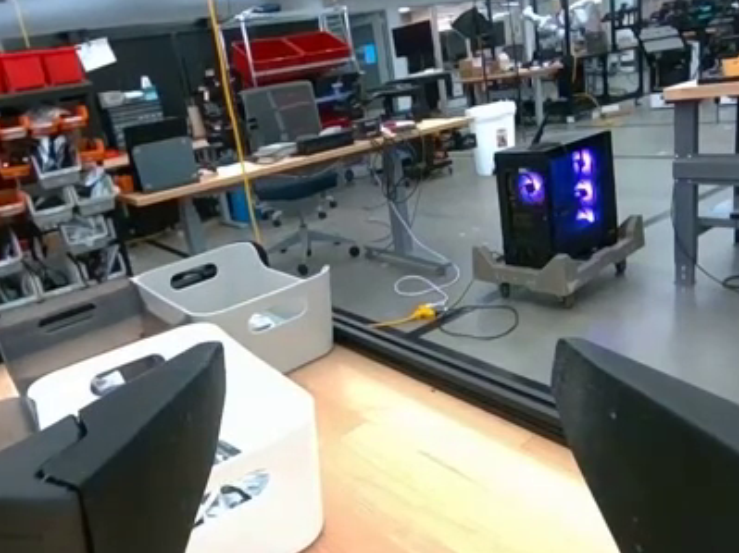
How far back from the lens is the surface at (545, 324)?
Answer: It's roughly 2.22 meters from the lens.
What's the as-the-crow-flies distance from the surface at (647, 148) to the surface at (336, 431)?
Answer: About 4.24 meters, straight-line.
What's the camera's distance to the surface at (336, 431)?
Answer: I'd say 0.44 meters.
